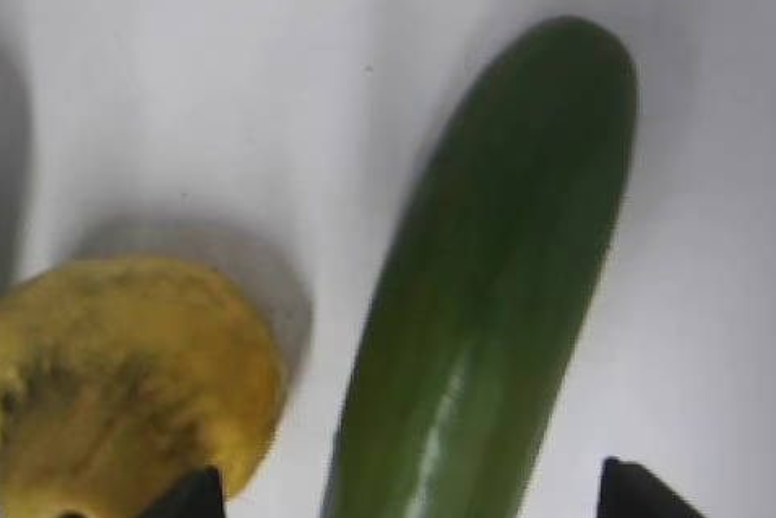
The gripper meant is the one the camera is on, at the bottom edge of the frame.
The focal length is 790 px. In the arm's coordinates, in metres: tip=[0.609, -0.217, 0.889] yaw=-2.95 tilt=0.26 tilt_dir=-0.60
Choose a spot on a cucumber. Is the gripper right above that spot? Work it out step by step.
Cucumber: at (478, 359)
Spot straight below the gripper: (450, 402)
Gap right in the picture ≈ 0.006 m
Gap up in the picture ≈ 0.009 m
Picture right, in the arm's axes = (cos(yaw), sin(yaw)) = (cos(-2.95), sin(-2.95)) = (-0.982, -0.190)
Picture up, in the arm's axes = (-sin(yaw), cos(yaw)) = (0.190, -0.982)
Move = gap right × picture right + gap up × picture up = 0.006 × (-0.982, -0.190) + 0.009 × (0.190, -0.982) = (-0.004, -0.010) m
Target = tip + move = (0.609, -0.217) + (-0.004, -0.010) = (0.605, -0.227) m
Length of the move = √((-0.004)² + (-0.010)²) = 0.011 m
Lined up (within 0.02 m)? 0.011 < 0.02, so yes
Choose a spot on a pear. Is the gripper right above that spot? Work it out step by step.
Pear: at (122, 400)
Spot straight below the gripper: (450, 402)
Gap right in the picture ≈ -0.064 m
Gap up in the picture ≈ 0.004 m
Picture right, in the arm's axes = (cos(yaw), sin(yaw)) = (cos(-2.95), sin(-2.95)) = (-0.982, -0.190)
Picture up, in the arm's axes = (-sin(yaw), cos(yaw)) = (0.190, -0.982)
Move = gap right × picture right + gap up × picture up = -0.064 × (-0.982, -0.190) + 0.004 × (0.190, -0.982) = (0.064, 0.008) m
Target = tip + move = (0.609, -0.217) + (0.064, 0.008) = (0.673, -0.209) m
Length of the move = √(0.064² + 0.008²) = 0.064 m
Lined up (within 0.02 m)? 0.064 ≥ 0.02, so no
